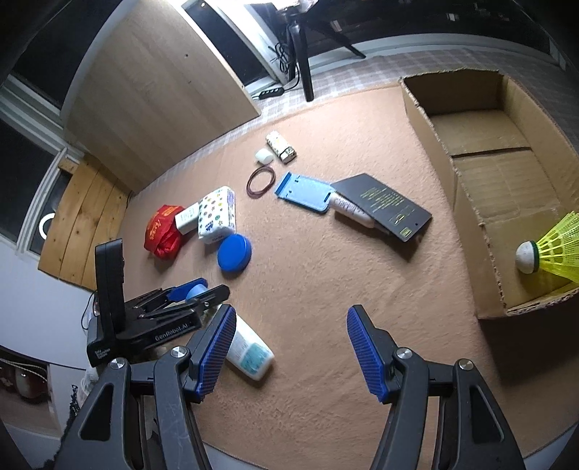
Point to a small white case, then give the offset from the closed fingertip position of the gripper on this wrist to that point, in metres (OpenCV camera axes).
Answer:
(263, 156), offset (-0.041, -0.180, 0.187)

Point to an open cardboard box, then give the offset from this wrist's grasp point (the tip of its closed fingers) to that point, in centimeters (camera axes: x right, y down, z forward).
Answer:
[470,170], offset (18.8, -12.1, 3.7)

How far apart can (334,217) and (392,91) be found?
0.790ft

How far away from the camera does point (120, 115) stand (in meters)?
0.37

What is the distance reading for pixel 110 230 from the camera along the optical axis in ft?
2.00

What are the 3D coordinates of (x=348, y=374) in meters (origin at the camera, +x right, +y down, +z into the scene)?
(0.052, 0.111, 0.174)

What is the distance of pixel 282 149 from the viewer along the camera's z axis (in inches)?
11.89

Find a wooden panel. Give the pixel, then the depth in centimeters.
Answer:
(152, 90), 32.9 centimeters

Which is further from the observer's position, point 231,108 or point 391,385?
point 231,108

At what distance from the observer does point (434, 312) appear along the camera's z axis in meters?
0.16

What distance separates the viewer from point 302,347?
0.20m

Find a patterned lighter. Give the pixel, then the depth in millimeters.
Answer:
[280,146], 306 millimeters

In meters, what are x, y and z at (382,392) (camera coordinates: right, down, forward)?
(0.032, 0.049, 0.061)

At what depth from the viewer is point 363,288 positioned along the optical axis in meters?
0.20

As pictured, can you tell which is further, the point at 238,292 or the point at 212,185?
the point at 212,185

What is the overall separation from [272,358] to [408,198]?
0.21 metres

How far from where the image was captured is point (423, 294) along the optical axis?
166mm

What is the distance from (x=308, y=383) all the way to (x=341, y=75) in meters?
0.50

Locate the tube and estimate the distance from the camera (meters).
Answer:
(250, 353), 0.194 meters

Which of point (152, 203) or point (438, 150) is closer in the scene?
point (438, 150)

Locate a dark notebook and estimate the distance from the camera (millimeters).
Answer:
(385,206), 197 millimeters

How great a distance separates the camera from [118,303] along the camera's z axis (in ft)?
0.48

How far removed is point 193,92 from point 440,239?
19.59 inches
